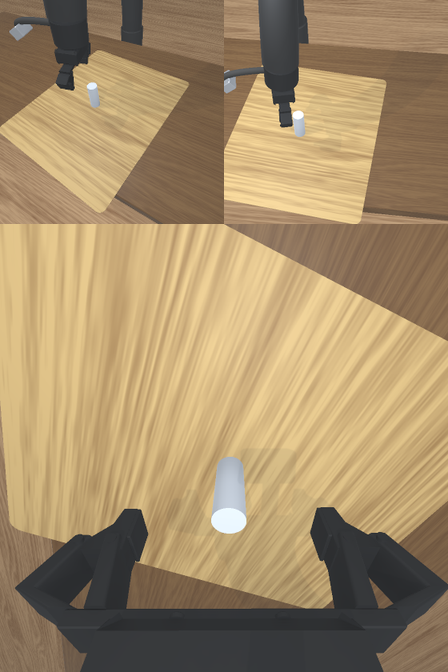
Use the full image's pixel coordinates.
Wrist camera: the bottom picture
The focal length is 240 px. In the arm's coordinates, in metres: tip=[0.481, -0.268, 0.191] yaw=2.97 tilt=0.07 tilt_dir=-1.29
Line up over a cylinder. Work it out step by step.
Cylinder: at (228, 497)
Where the gripper would land: (230, 438)
Offset right in the image ≈ -0.001 m
Offset up in the image ≈ -0.019 m
Image right, in the arm's axes = (cos(yaw), sin(yaw)) = (cos(2.97), sin(2.97)) = (-0.985, 0.171)
Image up, in the arm's axes = (-sin(yaw), cos(yaw)) = (-0.171, -0.985)
Move = offset right · image right + offset up · image up = -0.001 · (-0.985, 0.171) + (-0.019) · (-0.171, -0.985) = (0.004, 0.019) m
Target = tip + move = (0.481, -0.268) + (0.004, 0.019) = (0.485, -0.249) m
Length of the move = √(0.004² + 0.019²) = 0.019 m
Lined up to begin with (within 0.02 m)? 0.019 < 0.02, so yes
